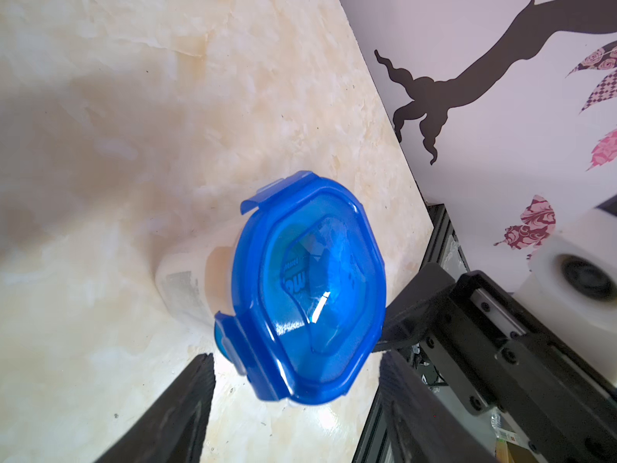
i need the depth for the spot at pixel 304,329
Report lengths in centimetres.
10.1
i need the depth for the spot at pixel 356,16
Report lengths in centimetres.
50.7
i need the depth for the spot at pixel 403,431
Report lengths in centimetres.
8.3
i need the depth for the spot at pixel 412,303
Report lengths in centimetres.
17.4
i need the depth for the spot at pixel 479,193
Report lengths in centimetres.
59.4
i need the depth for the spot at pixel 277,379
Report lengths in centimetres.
8.9
